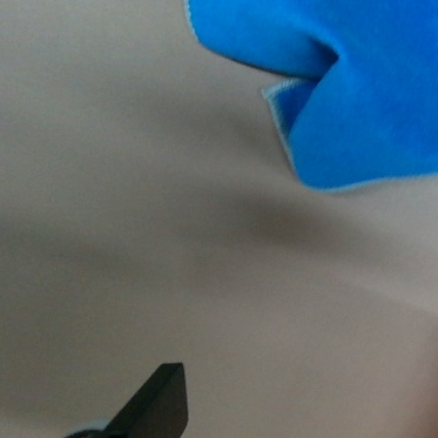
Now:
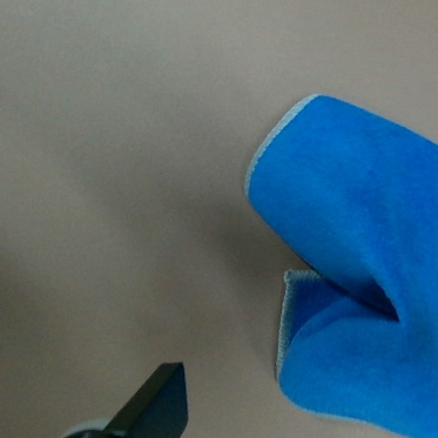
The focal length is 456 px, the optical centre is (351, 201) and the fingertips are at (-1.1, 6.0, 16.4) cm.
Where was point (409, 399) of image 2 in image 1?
[389, 129]
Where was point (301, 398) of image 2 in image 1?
[316, 178]
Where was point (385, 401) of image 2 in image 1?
[373, 140]
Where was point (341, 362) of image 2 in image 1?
[322, 123]
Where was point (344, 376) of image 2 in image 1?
[331, 134]
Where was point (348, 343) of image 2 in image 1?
[320, 105]
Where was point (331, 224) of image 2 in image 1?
[262, 15]
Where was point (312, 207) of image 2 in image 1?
[243, 11]
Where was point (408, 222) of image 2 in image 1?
out of view
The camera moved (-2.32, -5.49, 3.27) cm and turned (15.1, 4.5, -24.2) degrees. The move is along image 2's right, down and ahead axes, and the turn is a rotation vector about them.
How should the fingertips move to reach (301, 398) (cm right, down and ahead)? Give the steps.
In image 1: (316, 178)
Lens distortion: small
Corrected for the turn = (316, 178) rotated by (-15.1, -4.5, 24.2) degrees = (267, 276)
Parallax in y = 276 − 398 = -122 px
Pixels from centre = 276 − 201 = 75 px
Depth = (focal length × move down − pixels from centre × move ahead) ÷ parallax = (456 × (-5.49) − 75 × 3.27) ÷ (-122) = (-2503.44 − 245.25) ÷ (-122) = -2748.69 ÷ (-122) = 22.5 cm
Right of the camera = (x − centre x) × depth ÷ focal length = (301 − 351) × 22.5 ÷ 456 = -2.5 cm
Down from the camera = (y − centre y) × depth ÷ focal length = (398 − 201) × 22.5 ÷ 456 = 9.7 cm
From the fingertips = (right, down, depth) − fingertips = (-2.5, 9.7, 22.5) − (-1.1, 6.0, 16.4) = (-1.4, 3.7, 6.1) cm
Between the fingers? no
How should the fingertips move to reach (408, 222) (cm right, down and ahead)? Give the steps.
In image 1: out of view, so can't triangulate
Estimated depth ≈ 23.1 cm
Right of the camera = (x − centre x) × depth ÷ focal length = (408 − 351) × 23.1 ÷ 456 = 2.9 cm
Down from the camera = (y − centre y) × depth ÷ focal length = (222 − 201) × 23.1 ÷ 456 = 1.1 cm
From the fingertips = (right, down, depth) − fingertips = (2.9, 1.1, 23.1) − (-1.1, 6.0, 16.4) = (4.0, -4.9, 6.7) cm
Between the fingers? no
